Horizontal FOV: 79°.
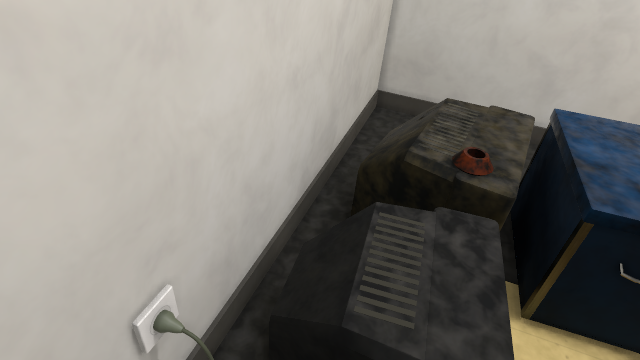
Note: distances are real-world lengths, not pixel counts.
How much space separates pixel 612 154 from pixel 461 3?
3.160ft

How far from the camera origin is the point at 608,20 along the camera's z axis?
4.977ft

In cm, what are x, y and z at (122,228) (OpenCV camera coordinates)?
(-26.7, 6.6, 52.4)

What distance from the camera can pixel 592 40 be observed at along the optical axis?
61.84 inches

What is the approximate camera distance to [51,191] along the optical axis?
40.7cm

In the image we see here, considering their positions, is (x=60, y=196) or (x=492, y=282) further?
(x=492, y=282)

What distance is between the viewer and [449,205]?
96.0cm

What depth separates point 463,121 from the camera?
3.779 ft

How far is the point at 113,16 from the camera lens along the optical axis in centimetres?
41.8

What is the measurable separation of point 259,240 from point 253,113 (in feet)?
1.25

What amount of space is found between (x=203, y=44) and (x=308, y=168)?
0.72m

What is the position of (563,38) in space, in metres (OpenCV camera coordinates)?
(1.008, -0.585, 1.603)

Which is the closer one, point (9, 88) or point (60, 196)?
point (9, 88)

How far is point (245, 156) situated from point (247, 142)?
0.03m

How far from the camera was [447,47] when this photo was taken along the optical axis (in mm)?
1787

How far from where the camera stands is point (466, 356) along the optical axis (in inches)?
23.58

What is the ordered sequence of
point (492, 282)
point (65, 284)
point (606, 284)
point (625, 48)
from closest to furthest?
point (65, 284)
point (492, 282)
point (606, 284)
point (625, 48)

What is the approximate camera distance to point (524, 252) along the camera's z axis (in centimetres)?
117.8

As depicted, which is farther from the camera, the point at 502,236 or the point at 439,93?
the point at 439,93

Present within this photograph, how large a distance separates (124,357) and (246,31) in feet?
1.88

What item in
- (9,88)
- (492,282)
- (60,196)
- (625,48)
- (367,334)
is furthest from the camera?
(625,48)

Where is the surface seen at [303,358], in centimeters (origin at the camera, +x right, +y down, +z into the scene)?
(-3.1, 33.7, 73.3)

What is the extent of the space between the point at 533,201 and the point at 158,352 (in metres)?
1.12
